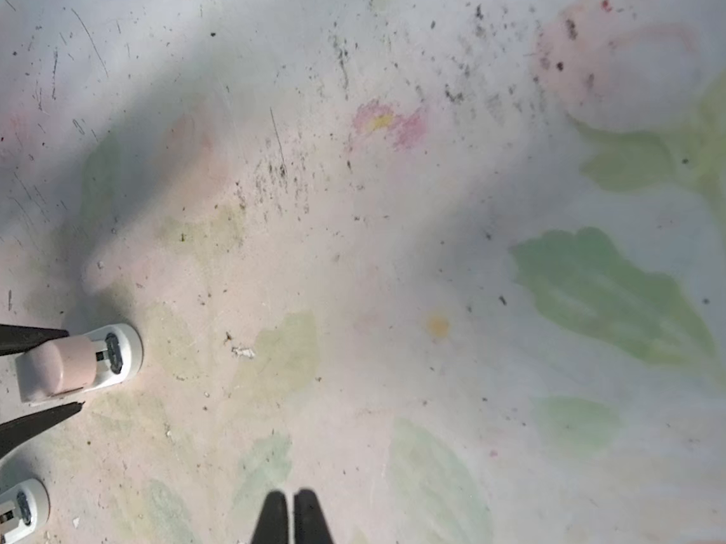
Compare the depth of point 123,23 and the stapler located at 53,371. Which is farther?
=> point 123,23
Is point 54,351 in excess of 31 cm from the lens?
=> no
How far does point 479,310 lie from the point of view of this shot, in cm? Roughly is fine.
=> around 15 cm
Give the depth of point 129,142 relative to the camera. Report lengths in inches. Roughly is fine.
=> around 8 in
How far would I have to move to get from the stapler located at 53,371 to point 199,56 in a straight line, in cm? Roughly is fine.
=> around 15 cm
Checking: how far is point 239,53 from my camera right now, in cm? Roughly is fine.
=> around 18 cm
